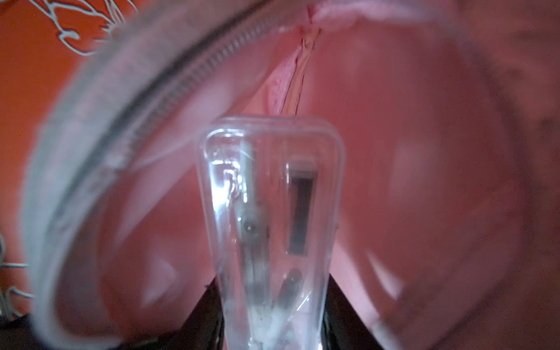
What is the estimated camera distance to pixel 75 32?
1.325ft

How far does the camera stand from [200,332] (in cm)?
6.1

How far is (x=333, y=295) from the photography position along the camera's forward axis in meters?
0.076

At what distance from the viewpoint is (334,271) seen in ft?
0.567

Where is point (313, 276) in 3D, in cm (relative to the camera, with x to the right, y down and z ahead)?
(2.0, 4.9, 9.5)

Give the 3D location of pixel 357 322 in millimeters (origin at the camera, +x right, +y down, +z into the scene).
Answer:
(27, 47, 63)

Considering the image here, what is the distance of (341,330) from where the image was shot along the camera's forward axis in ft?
0.210

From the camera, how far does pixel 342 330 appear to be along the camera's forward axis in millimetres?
63

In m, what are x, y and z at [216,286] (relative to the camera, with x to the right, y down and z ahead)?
(-0.023, 0.045, 0.080)

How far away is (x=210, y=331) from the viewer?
6.7 cm

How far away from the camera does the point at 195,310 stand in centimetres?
6.9

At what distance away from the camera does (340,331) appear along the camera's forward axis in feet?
0.211
